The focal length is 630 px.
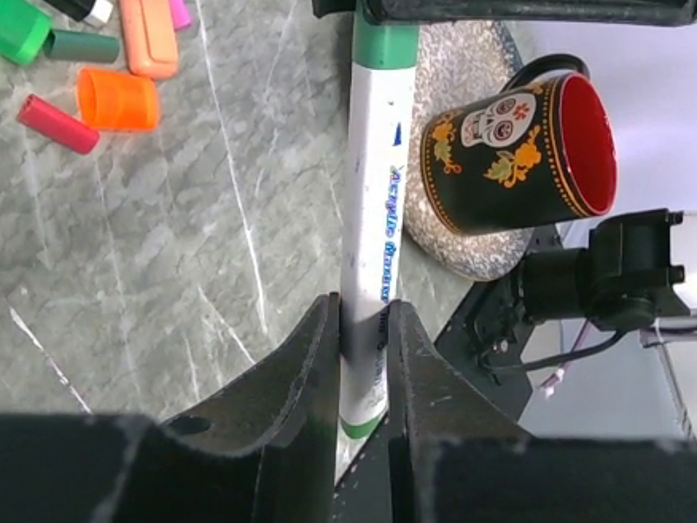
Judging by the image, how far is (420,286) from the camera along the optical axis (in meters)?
0.461

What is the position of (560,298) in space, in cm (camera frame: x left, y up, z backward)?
(-18.1, -3.1, -51.9)

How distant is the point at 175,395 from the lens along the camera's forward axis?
1.004ft

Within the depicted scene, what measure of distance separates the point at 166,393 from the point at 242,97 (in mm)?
166

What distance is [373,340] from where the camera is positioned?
149 mm

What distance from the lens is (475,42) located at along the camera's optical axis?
54.5 cm

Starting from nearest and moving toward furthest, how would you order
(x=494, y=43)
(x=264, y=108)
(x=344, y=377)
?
(x=344, y=377), (x=264, y=108), (x=494, y=43)

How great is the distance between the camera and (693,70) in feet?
2.112

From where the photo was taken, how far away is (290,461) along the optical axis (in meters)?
0.070

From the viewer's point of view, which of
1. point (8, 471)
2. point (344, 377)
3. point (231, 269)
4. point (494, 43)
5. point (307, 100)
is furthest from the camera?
point (494, 43)

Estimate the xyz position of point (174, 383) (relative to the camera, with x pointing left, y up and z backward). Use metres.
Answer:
(0.083, -0.058, -0.306)

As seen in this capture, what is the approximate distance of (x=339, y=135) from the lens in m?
0.413

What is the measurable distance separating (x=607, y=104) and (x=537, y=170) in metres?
0.386

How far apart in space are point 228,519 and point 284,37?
370 mm

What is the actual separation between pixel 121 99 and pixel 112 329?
0.104 meters

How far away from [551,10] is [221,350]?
252mm

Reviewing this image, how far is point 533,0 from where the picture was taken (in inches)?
4.62

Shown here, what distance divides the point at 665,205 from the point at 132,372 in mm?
682

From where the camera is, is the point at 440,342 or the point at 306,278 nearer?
the point at 306,278

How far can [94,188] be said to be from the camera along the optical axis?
0.941ft

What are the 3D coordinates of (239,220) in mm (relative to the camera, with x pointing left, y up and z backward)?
(59, 23, -345)

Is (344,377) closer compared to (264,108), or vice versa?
(344,377)

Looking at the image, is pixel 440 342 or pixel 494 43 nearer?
pixel 440 342
